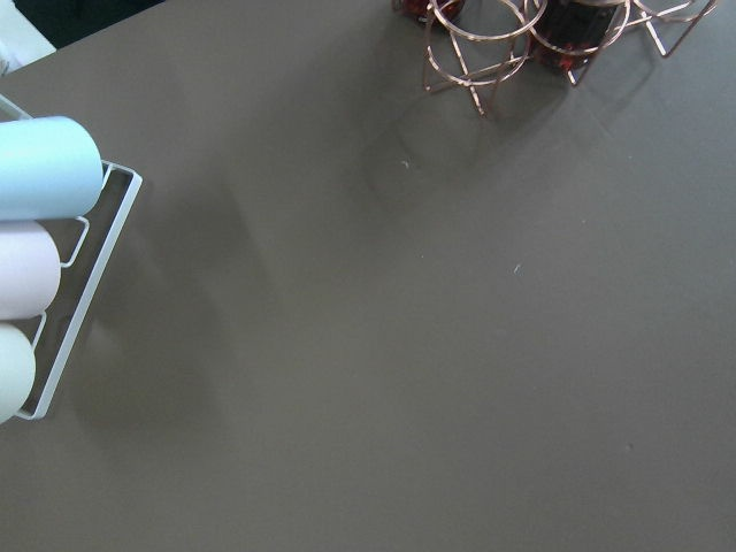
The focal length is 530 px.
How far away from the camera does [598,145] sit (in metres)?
0.48

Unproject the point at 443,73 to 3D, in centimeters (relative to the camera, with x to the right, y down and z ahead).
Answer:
(6.9, -19.1, 49.4)

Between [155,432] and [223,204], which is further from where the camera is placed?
[223,204]

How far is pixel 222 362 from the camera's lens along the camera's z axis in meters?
0.46

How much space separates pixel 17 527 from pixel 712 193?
65.5cm

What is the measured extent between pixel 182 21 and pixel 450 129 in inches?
11.17

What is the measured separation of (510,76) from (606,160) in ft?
0.38

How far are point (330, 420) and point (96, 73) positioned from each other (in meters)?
0.40

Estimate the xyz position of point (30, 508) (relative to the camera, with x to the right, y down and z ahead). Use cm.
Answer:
(-28.2, 19.2, 44.3)

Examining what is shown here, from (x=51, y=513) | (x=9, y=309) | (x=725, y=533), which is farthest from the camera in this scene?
(x=51, y=513)

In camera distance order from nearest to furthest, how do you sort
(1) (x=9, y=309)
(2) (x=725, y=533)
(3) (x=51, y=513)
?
(1) (x=9, y=309)
(2) (x=725, y=533)
(3) (x=51, y=513)

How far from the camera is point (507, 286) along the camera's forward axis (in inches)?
18.06

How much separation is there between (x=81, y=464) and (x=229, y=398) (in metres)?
0.14

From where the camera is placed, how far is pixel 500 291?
0.46 m

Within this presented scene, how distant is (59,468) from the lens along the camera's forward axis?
1.472ft

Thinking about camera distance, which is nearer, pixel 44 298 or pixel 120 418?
pixel 44 298

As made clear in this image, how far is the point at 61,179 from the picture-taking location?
37.1 cm

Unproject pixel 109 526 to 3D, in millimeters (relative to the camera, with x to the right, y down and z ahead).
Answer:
(-212, 203, 438)

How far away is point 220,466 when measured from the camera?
1.453 ft

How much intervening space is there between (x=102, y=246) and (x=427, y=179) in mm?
297

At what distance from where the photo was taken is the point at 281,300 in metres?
0.47

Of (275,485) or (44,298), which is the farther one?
(275,485)

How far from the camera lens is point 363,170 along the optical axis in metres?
0.48
